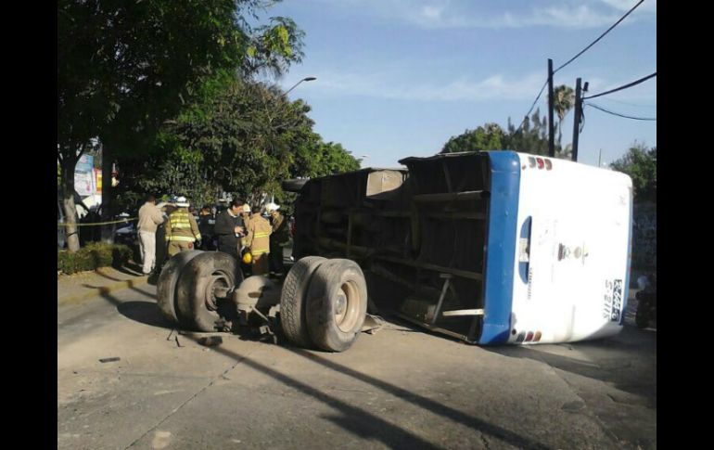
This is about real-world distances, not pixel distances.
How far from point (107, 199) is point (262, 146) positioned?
6575mm

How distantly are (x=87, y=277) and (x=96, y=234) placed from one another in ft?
19.2

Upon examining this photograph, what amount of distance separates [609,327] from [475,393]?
2.97 meters

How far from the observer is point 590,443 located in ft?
13.5

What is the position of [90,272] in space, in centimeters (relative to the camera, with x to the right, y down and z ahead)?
(-552, 98, 1233)

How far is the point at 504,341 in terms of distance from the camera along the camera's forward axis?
670 centimetres

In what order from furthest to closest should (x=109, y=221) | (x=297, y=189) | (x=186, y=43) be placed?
(x=109, y=221), (x=297, y=189), (x=186, y=43)

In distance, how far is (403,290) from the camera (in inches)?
352

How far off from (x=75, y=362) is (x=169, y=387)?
145 centimetres

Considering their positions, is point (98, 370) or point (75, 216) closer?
point (98, 370)

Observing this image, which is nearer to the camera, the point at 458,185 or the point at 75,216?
the point at 458,185

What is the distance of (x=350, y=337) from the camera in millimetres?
6676

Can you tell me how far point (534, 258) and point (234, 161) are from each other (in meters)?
14.1

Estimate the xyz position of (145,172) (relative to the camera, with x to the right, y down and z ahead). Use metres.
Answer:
(-6.12, -1.53, 17.19)

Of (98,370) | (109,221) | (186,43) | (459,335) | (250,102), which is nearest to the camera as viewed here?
(98,370)

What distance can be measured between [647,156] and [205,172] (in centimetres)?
3049

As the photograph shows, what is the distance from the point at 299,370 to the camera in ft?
18.9

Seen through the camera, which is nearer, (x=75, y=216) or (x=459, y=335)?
(x=459, y=335)

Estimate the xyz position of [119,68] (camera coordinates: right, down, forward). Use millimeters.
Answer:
(-3966, -2613, 9922)

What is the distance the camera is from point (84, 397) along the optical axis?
4.89m

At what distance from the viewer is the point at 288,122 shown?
84.2 feet

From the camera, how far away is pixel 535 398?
5137 mm

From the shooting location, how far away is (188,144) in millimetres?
18109
